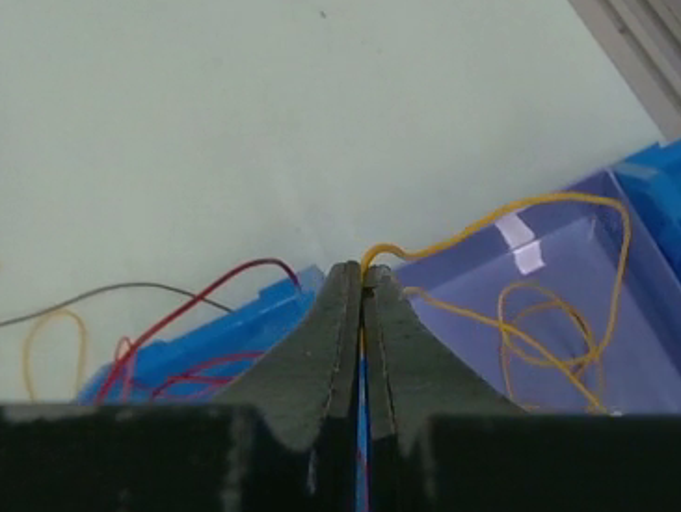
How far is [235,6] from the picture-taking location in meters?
0.600

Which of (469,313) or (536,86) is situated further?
(536,86)

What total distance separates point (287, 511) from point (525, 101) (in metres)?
0.505

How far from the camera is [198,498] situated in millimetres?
33

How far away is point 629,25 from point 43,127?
47.7cm

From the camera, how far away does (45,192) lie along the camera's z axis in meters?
0.582

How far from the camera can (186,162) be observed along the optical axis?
563mm

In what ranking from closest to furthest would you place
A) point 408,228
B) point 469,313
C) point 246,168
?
point 469,313
point 408,228
point 246,168

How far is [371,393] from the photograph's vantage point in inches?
3.57

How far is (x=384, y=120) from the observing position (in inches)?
21.18

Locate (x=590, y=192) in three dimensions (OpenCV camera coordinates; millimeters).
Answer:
(152, -39, 434)

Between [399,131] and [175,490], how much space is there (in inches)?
20.17

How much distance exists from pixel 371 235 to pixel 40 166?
28.1cm

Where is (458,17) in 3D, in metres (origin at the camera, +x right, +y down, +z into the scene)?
(0.092, -0.185, 0.552)

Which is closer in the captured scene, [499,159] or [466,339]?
[466,339]

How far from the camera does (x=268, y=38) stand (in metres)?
0.583

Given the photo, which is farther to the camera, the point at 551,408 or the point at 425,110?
the point at 425,110

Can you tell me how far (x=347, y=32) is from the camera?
22.39 inches

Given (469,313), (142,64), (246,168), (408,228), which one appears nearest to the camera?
(469,313)

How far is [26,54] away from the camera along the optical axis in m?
0.632

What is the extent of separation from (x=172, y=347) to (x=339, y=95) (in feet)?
0.741

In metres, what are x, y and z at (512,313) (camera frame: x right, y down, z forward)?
(0.112, 0.037, 0.472)

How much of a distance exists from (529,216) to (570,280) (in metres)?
0.059
